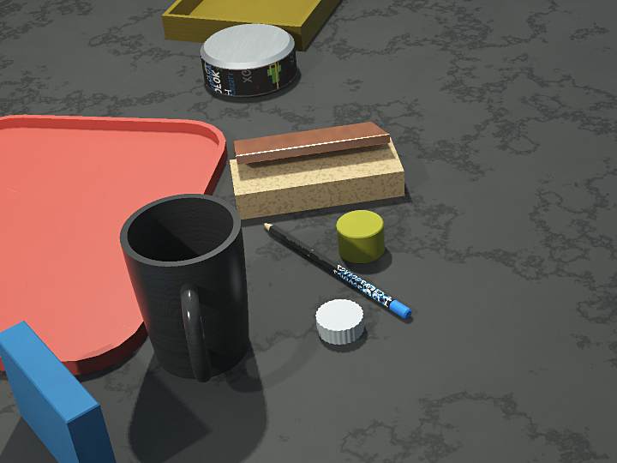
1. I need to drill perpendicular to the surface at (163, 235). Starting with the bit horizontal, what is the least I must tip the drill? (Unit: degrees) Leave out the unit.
2
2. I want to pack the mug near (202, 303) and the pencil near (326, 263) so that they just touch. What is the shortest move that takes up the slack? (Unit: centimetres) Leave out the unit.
7.4
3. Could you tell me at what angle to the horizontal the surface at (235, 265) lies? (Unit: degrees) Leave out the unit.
88
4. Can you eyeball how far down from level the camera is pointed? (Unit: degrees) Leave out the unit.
37
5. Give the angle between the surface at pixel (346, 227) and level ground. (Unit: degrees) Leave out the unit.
0
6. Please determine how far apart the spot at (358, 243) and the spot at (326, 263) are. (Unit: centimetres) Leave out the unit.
2.7
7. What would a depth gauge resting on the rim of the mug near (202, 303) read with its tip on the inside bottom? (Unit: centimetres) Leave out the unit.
9.0
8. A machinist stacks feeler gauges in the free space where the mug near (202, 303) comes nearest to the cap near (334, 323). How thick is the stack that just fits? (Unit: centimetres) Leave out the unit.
4.3
